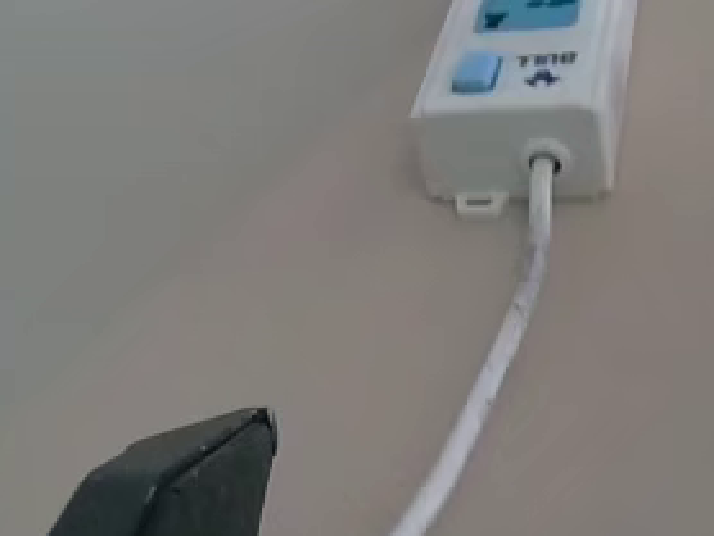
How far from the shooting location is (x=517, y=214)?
29.9 cm

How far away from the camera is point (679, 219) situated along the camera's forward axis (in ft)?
0.929

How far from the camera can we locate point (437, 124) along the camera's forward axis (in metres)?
0.285

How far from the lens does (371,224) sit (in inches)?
12.62

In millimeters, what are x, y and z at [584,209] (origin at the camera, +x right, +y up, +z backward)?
(67, 18, -297)

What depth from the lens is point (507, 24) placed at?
0.302 m

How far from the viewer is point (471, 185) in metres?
0.300

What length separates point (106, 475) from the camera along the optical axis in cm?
7.9

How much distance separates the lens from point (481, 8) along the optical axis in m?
0.313

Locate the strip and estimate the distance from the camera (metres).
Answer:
[535, 29], 0.297 metres
